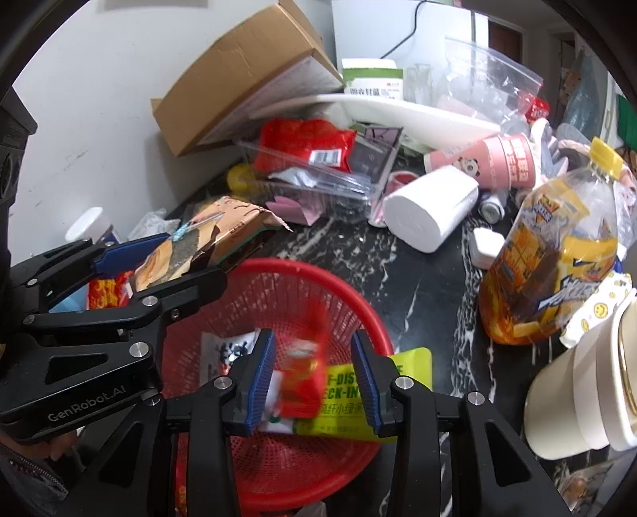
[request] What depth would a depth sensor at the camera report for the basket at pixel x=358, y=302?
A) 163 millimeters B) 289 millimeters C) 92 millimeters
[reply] A) 163 millimeters
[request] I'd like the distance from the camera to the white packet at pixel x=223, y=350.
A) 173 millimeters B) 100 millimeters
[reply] A) 173 millimeters
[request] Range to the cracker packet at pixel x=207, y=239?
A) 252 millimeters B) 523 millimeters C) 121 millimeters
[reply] C) 121 millimeters
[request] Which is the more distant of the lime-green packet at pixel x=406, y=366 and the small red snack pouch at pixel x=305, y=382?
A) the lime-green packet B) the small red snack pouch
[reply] B) the small red snack pouch
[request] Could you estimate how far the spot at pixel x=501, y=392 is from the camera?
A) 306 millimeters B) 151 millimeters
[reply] B) 151 millimeters
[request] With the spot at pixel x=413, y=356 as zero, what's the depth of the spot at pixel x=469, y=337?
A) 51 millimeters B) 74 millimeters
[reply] B) 74 millimeters
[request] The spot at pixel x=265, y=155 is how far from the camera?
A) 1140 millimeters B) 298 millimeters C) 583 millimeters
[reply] B) 298 millimeters
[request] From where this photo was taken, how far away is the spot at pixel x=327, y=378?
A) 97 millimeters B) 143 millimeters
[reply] B) 143 millimeters
